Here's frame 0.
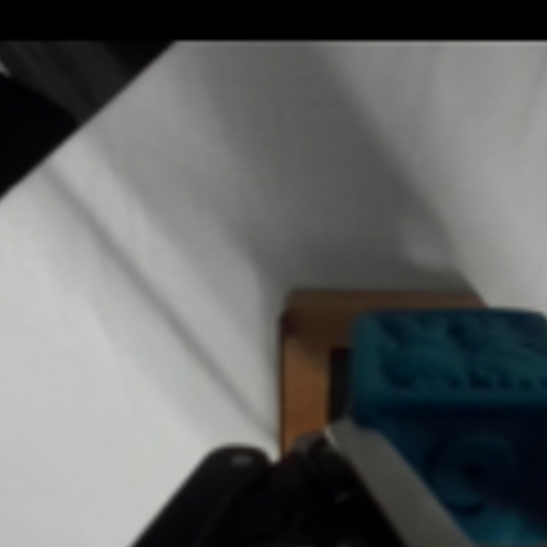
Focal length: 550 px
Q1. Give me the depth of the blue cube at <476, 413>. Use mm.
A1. 105 mm or so.

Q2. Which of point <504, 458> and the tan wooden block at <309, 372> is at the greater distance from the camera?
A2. The tan wooden block at <309, 372>, I'd say.

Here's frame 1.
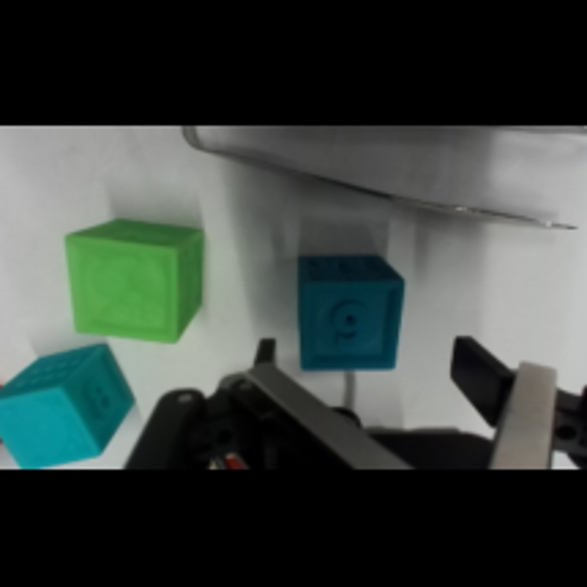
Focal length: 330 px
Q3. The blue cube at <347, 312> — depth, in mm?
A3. 176 mm from the camera.

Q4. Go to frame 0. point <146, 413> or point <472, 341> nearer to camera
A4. The closer one is point <472, 341>.

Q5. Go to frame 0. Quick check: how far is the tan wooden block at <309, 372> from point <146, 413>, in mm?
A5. I get 102 mm.

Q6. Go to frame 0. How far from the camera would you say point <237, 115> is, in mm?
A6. 240 mm or so.

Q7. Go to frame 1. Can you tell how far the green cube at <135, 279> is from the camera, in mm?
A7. 173 mm or so.

